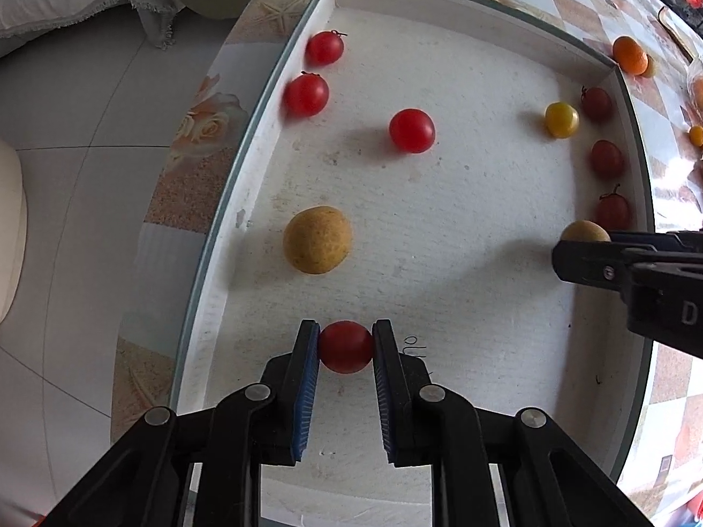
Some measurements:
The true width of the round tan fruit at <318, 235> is 26 millimetres.
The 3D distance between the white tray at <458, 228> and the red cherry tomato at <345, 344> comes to 77 millimetres.
